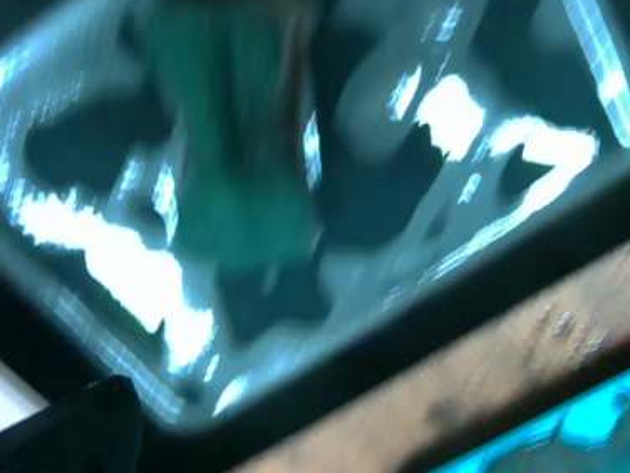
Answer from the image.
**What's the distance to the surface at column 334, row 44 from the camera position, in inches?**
Approximately 8.0 inches.

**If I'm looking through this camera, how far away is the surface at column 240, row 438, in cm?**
Maybe 28.0 centimetres.

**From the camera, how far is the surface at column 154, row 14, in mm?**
Maybe 194 millimetres.

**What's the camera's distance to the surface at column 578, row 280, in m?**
0.242 metres.

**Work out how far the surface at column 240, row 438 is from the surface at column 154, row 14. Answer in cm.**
Looks like 19.6 centimetres.

